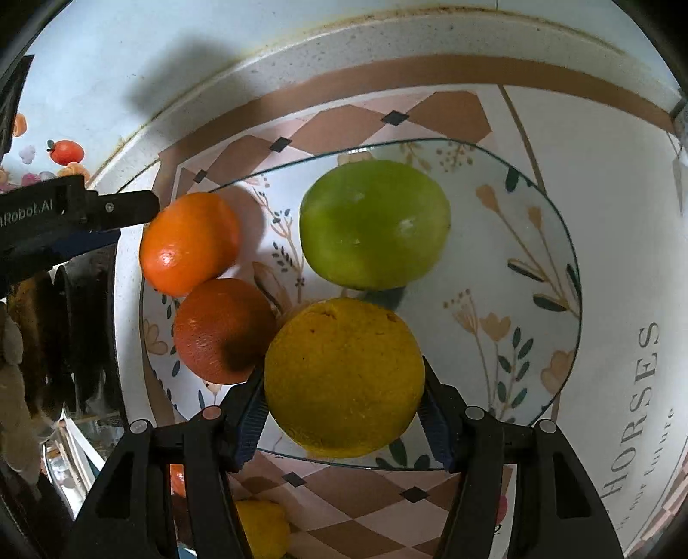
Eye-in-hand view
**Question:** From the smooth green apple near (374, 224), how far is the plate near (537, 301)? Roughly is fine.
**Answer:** about 3 inches

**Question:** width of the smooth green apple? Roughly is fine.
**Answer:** about 2 inches

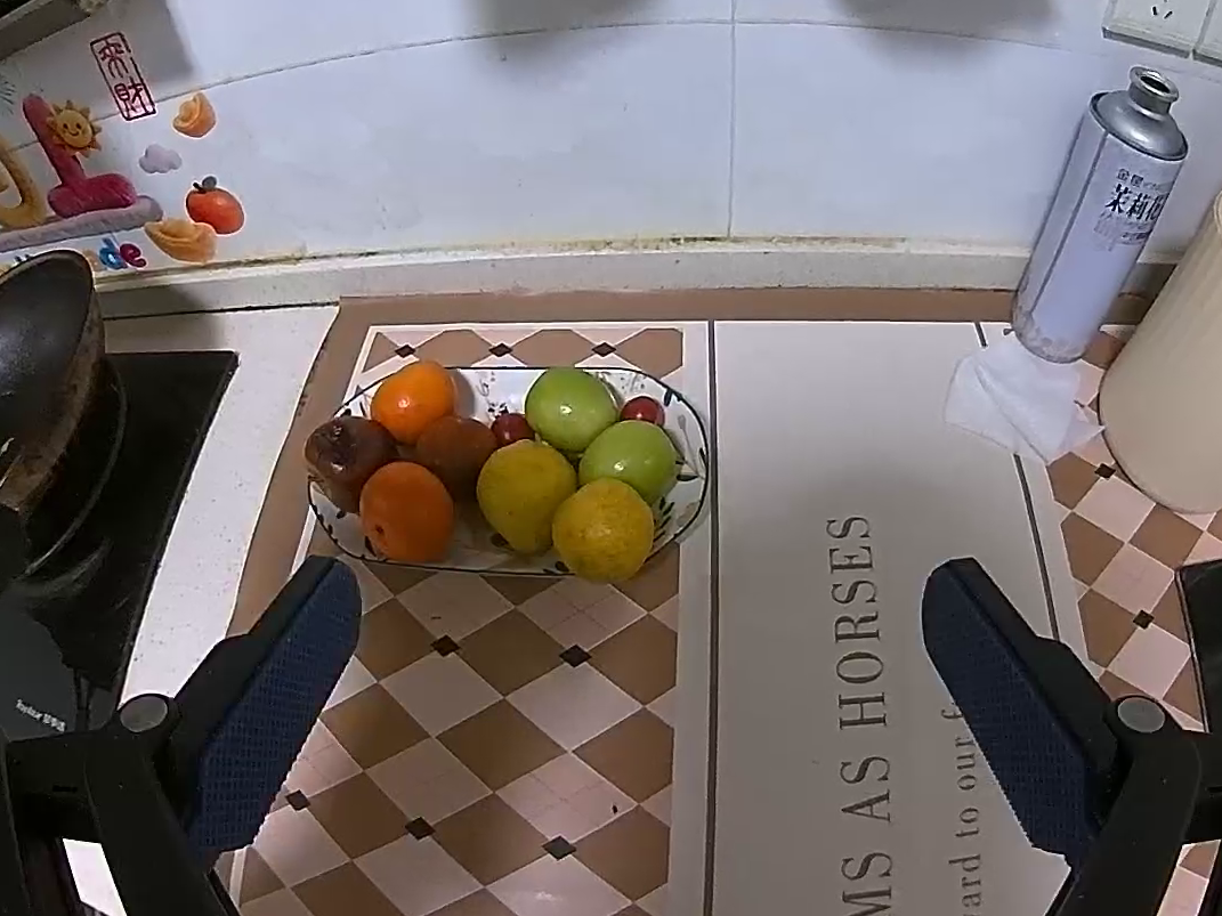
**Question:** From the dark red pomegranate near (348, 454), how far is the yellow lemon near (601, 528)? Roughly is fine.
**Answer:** about 7 inches

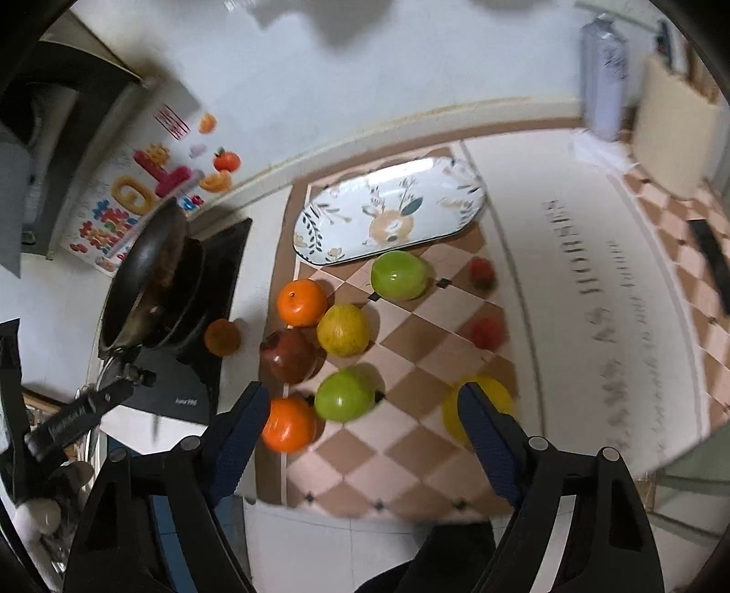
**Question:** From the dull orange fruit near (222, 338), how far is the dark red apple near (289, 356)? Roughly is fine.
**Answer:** about 6 inches

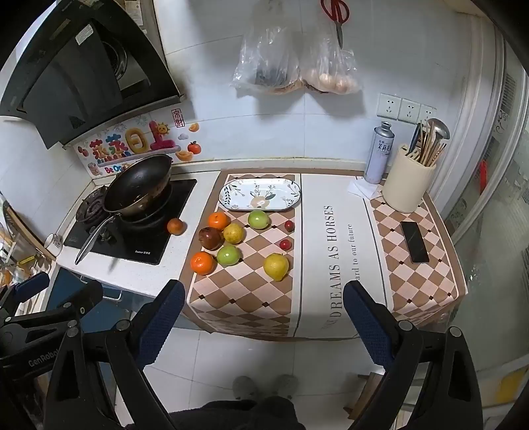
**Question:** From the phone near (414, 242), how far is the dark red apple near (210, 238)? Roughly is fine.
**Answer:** about 25 inches

